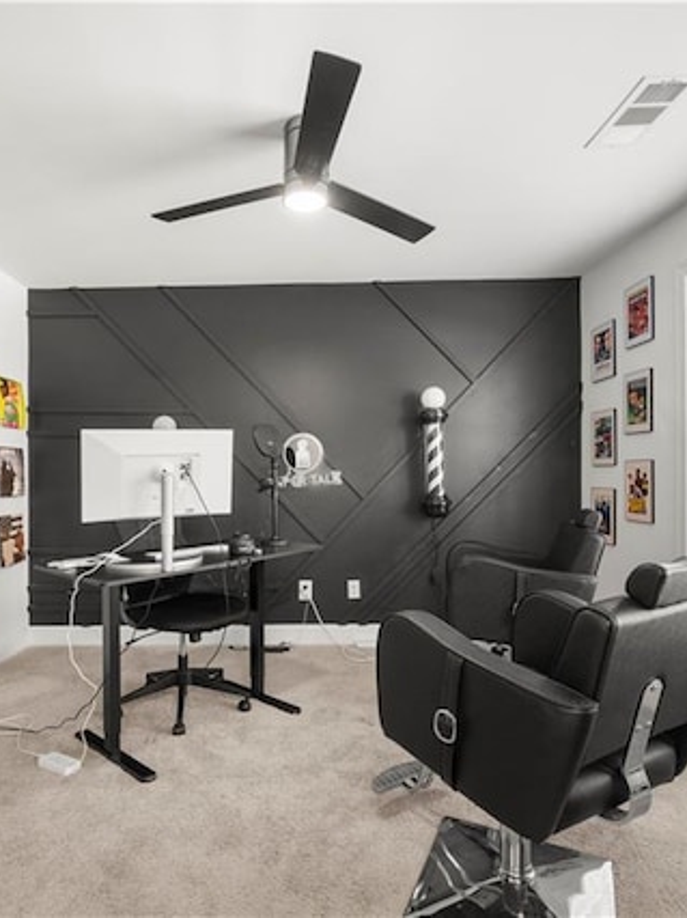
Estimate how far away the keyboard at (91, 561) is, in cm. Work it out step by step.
Edge pixels: (46, 568), (125, 556)
Actual size: about 35.7 cm
Apparent size = sqrt((125 - 46)^2 + (568 - 556)^2) = 80 px
Focal length: about 540 px
Distance = focal length * actual size / apparent size = 540 * 35.7 / 80 = 241.0 cm
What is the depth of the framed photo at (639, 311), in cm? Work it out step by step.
Edge pixels: (639, 281), (639, 345)
Actual size: about 35.5 cm
Apparent size = 345 - 281 = 64 px
Distance = focal length * actual size / apparent size = 540 * 35.5 / 64 = 299.5 cm
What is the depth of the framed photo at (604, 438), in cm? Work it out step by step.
Edge pixels: (604, 410), (604, 467)
Actual size: about 35.7 cm
Apparent size = 467 - 410 = 57 px
Distance = focal length * actual size / apparent size = 540 * 35.7 / 57 = 338.2 cm
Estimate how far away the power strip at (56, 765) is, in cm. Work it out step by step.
Edge pixels: (37, 756), (79, 770)
Actual size: about 18.1 cm
Apparent size = sqrt((79 - 37)^2 + (770 - 756)^2) = 44 px
Distance = focal length * actual size / apparent size = 540 * 18.1 / 44 = 222.1 cm
